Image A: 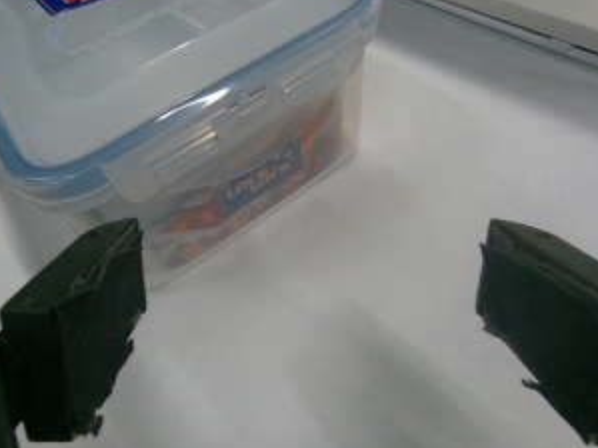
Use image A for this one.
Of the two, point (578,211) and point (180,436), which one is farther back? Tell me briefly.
Point (578,211), by depth.
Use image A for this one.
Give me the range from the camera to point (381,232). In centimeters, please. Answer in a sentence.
Its depth is about 16.6 centimeters.
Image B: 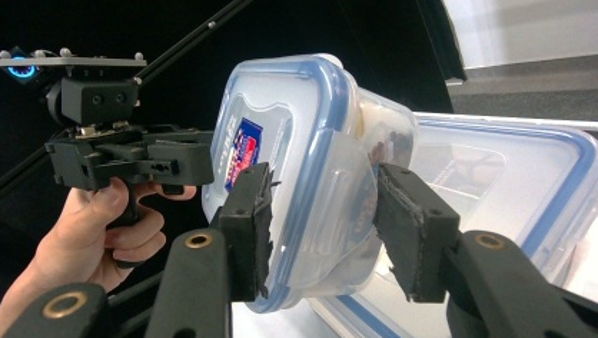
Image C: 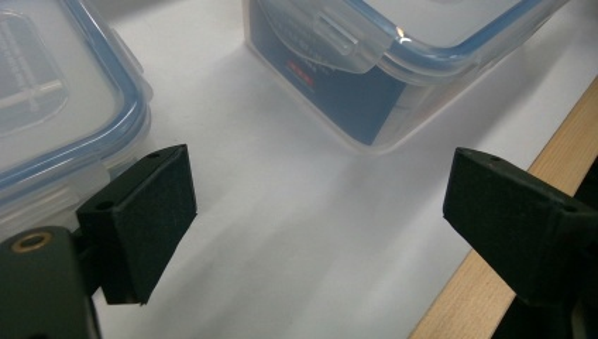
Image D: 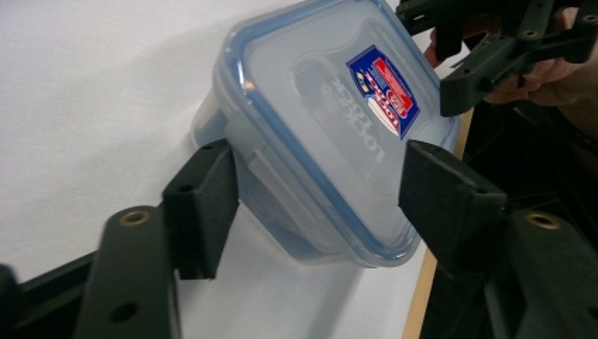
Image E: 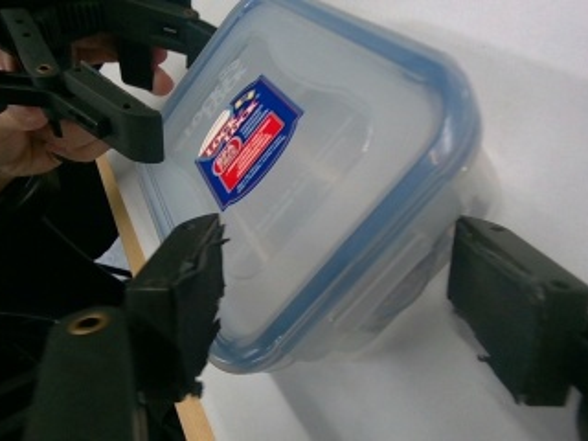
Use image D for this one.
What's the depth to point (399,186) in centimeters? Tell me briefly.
Around 9.1 centimeters.
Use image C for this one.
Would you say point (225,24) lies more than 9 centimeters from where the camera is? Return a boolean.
True
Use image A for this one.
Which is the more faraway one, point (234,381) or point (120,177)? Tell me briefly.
Looks like point (234,381).
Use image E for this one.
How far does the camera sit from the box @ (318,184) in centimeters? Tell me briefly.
Roughly 8.6 centimeters from the viewpoint.
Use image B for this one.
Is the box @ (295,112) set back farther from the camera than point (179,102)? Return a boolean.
False
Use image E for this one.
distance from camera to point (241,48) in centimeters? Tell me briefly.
Depth: 13.9 centimeters.
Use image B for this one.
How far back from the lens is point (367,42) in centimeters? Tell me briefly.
Around 128.0 centimeters.
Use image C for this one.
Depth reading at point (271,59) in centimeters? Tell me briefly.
Close to 17.7 centimeters.
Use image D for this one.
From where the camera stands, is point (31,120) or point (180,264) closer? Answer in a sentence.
The nearer one is point (180,264).
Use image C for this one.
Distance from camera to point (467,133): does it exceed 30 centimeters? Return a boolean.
False
